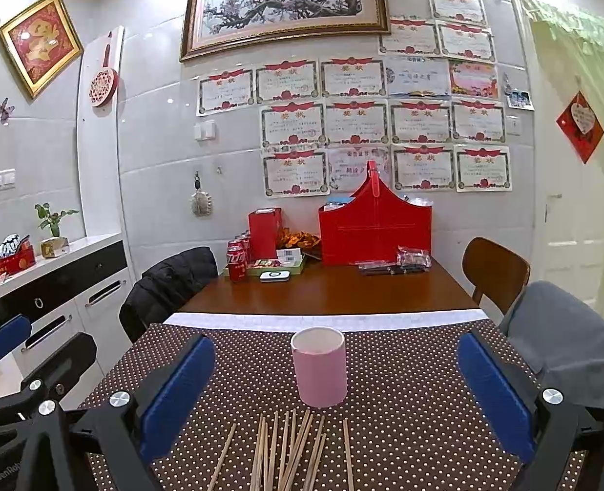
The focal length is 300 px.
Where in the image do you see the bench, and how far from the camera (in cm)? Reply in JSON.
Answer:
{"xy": [412, 436], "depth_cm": 33.8}

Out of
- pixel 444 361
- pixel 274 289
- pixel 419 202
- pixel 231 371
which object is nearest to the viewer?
pixel 444 361

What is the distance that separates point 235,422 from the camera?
1.322ft

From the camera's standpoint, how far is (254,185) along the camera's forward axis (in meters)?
1.29

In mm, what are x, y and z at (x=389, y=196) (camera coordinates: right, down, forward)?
(301, -173, 1008)

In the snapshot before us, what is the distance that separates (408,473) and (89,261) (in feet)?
4.86

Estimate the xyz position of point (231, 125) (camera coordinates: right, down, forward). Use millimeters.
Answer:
(-323, -528, 1239)

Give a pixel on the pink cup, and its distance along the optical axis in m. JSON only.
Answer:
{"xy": [320, 367], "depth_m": 0.406}

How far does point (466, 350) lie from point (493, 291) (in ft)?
3.16

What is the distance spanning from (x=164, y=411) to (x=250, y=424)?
1.314 ft

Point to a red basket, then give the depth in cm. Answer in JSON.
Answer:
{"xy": [377, 226], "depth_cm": 104.9}

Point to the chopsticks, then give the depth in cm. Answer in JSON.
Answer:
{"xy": [280, 481], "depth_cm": 29.0}

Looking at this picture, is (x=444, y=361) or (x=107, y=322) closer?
(x=444, y=361)

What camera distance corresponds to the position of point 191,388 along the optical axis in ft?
0.29

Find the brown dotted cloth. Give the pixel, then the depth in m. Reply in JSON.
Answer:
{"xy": [432, 389], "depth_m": 0.420}

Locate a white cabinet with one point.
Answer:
(52,280)

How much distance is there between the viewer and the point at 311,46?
1100mm

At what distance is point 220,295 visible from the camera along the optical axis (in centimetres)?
91.7

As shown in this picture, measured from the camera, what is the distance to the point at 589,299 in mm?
1261

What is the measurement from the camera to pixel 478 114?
1.06 metres

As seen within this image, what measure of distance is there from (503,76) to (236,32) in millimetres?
1241

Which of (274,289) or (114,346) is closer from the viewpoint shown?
(274,289)

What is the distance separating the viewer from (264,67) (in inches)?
45.35
